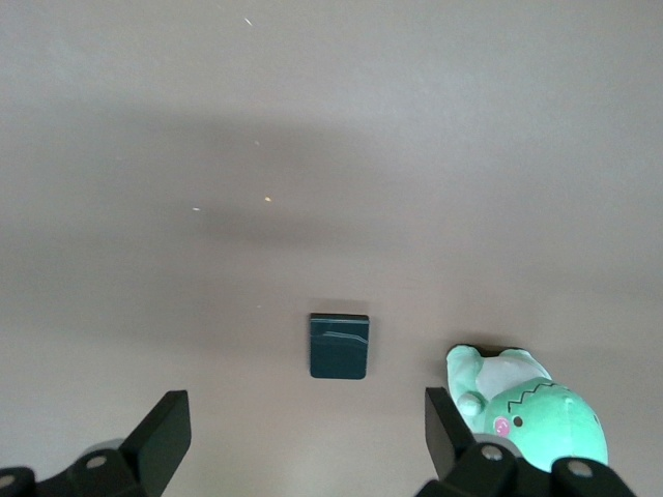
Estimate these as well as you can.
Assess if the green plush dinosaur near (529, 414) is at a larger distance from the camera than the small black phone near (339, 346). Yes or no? No.
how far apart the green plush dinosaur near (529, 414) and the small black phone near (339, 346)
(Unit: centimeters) 21.9
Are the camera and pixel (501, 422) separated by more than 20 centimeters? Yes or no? Yes.
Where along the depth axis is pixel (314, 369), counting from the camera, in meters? 0.501
